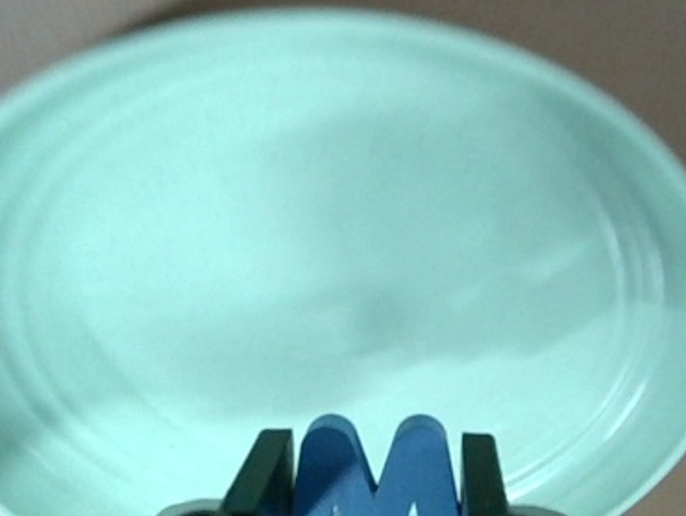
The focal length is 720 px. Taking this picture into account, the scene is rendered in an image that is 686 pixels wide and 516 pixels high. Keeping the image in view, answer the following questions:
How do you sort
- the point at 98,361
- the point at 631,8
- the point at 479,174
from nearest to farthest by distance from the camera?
1. the point at 631,8
2. the point at 479,174
3. the point at 98,361

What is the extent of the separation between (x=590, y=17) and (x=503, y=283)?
0.234 ft

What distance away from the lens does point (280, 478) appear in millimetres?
150

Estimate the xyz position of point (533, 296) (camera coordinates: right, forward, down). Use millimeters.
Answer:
(51, 188, 10)

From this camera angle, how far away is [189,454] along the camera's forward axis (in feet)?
0.75

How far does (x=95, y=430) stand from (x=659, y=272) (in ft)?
0.54

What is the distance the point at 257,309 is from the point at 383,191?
0.05 meters

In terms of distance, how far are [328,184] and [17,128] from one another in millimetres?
65

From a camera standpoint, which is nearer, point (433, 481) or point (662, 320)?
point (433, 481)

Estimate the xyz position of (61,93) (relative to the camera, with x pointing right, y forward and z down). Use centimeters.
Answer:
(-5.2, 13.7, -3.1)

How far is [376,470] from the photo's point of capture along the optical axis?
221mm

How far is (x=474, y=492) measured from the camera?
0.436 feet

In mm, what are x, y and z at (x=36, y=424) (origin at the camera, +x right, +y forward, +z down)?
(-85, 211, 46)

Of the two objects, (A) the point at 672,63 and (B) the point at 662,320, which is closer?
(A) the point at 672,63

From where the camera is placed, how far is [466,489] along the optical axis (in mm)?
136

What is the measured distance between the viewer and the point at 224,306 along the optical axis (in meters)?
0.19

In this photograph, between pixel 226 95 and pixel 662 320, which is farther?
pixel 662 320

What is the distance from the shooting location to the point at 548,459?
0.723 ft

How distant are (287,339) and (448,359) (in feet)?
0.15

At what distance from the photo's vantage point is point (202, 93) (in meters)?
0.15

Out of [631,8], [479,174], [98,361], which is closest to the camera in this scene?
[631,8]

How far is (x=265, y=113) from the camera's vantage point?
0.513ft

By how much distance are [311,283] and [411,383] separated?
4.6cm
